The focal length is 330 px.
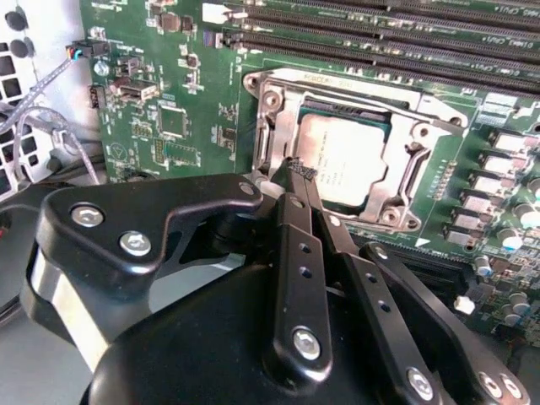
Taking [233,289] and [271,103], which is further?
[271,103]

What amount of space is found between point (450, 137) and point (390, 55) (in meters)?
0.05

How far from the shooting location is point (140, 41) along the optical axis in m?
0.17

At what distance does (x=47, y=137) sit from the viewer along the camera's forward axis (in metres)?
0.24

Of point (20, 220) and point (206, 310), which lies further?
point (20, 220)

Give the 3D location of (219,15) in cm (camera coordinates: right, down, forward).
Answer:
(-2.0, -7.6, 13.5)

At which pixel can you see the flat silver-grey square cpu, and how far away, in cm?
[341, 161], 16.1 cm

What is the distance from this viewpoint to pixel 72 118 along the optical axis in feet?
0.73

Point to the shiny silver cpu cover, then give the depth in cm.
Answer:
(273,96), 15.6 cm

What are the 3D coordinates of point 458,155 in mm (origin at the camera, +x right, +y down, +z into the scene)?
(87, -21, 152)

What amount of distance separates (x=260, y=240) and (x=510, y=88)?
0.12 meters

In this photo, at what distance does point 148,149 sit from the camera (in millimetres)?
202

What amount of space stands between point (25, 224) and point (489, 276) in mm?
302

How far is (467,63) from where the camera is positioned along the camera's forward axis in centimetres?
13.1

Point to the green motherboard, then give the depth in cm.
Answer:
[169, 127], 19.0 cm

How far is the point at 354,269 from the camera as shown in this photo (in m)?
0.10

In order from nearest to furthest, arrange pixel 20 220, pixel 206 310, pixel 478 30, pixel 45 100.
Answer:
pixel 206 310
pixel 478 30
pixel 45 100
pixel 20 220

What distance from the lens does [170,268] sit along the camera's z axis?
9.7 cm

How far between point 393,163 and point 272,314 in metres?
0.11

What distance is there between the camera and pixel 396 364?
0.07 meters
